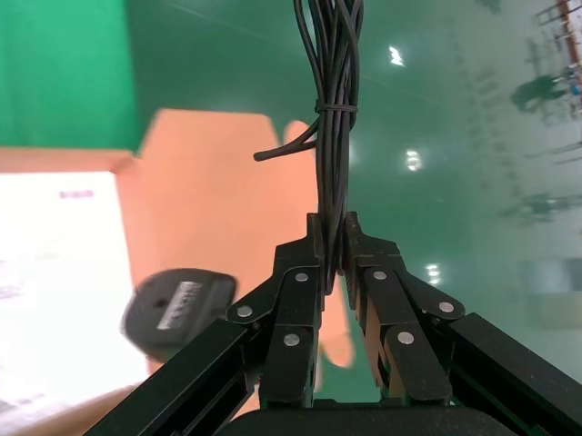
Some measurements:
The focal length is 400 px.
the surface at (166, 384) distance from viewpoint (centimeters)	7.8
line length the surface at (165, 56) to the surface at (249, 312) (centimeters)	47.3
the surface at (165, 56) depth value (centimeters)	49.4
